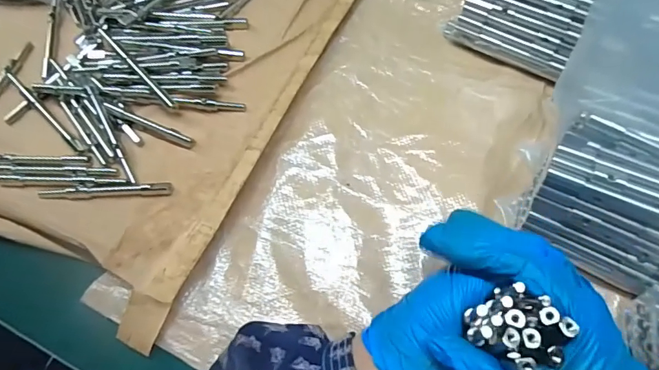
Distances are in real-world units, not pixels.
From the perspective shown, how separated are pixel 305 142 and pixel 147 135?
150mm

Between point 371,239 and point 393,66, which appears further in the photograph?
point 393,66

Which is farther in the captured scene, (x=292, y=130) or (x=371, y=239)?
(x=292, y=130)

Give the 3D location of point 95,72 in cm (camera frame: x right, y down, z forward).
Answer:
(-21.5, -10.5, 43.9)

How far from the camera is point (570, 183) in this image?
26.3 centimetres

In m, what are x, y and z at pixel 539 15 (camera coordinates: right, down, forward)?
(0.173, -0.140, 0.348)

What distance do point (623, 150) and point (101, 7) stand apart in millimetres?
496

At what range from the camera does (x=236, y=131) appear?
0.40 m

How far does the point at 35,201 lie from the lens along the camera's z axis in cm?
40.5

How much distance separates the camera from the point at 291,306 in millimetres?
329

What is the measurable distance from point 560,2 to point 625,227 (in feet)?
0.61

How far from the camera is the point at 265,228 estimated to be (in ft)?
1.15

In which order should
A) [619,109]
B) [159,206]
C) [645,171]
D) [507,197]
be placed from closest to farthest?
[645,171] < [619,109] < [507,197] < [159,206]

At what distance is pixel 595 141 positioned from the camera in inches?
10.43

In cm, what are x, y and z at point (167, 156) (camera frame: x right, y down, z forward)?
(-13.9, -2.5, 40.4)

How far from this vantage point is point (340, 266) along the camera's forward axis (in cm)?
33.2

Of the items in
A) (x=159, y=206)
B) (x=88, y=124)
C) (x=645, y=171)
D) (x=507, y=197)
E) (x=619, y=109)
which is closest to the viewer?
(x=645, y=171)

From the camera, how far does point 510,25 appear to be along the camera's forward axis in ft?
1.20

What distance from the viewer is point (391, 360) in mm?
240

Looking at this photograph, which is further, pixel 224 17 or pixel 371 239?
pixel 224 17

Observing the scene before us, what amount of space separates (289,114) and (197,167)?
0.09m

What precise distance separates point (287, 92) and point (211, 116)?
0.252 ft

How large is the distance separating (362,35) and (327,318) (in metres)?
0.26
